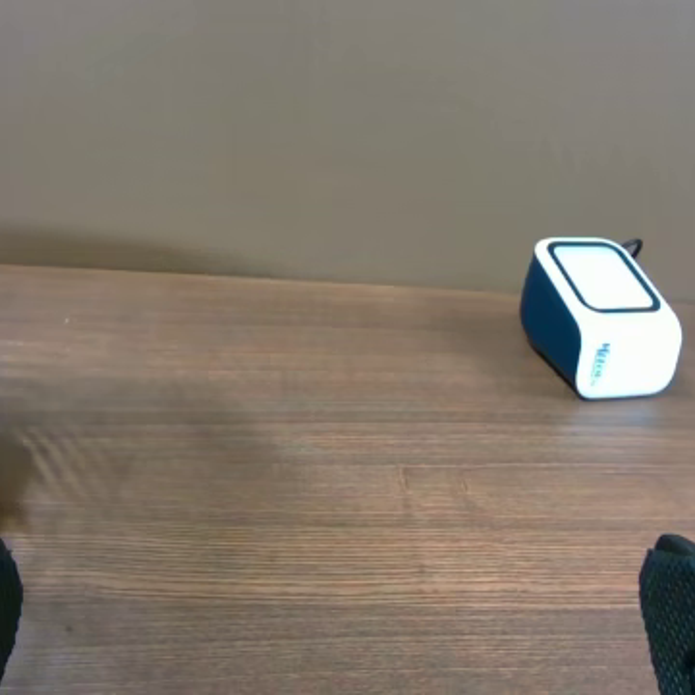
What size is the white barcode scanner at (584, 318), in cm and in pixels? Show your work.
True size ≈ 11.8 cm
Edge pixels: (522, 318), (676, 318)
Apparent size = 676 - 522 = 154 px
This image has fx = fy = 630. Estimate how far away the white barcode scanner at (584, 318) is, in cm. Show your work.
Depth = focal length × true size / apparent size = 630 × 11.8 / 154 = 48.3 cm
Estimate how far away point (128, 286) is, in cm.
58.5
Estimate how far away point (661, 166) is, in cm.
59.0
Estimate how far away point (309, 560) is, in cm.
32.1
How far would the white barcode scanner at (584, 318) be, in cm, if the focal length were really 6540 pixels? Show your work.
Depth = focal length × true size / apparent size = 6540 × 11.8 / 154 = 501.1 cm
